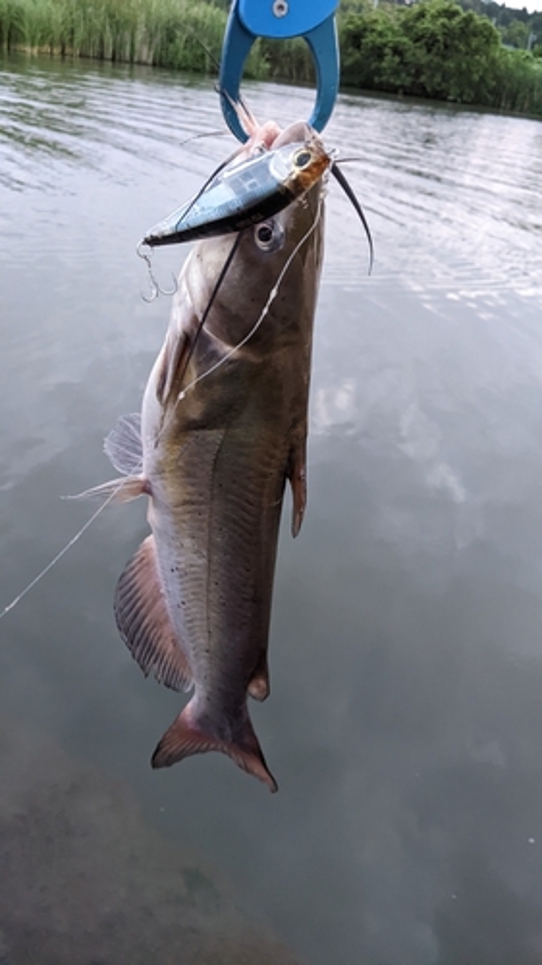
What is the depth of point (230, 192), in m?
0.262
